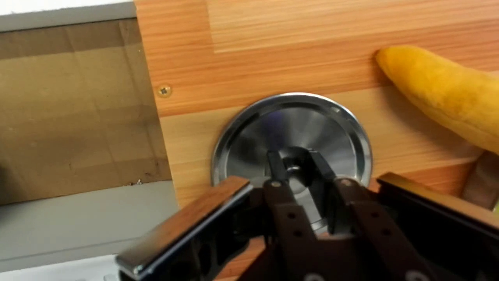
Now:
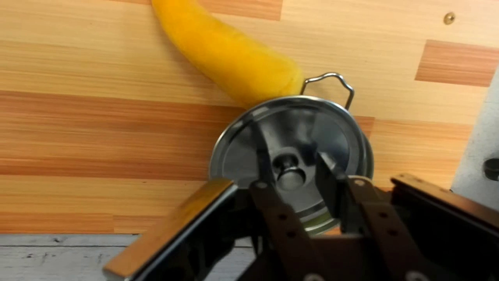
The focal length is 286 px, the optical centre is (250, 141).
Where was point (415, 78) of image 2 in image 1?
out of view
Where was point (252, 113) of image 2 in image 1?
moved
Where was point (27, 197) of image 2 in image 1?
out of view
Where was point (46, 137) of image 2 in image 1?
hidden
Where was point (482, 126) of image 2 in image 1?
out of view
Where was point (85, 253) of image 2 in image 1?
out of view
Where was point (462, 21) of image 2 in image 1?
out of view
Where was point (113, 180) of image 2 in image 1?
hidden
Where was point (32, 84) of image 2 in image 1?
hidden
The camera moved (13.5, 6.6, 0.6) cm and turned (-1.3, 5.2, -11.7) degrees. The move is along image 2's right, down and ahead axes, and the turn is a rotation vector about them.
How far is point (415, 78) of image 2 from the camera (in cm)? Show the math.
Same point in image 1: out of view, so can't triangulate
Depth ≈ 21.1 cm
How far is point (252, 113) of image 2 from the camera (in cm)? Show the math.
Same point in image 1: it moved, so can't triangulate
Depth ≈ 15.8 cm
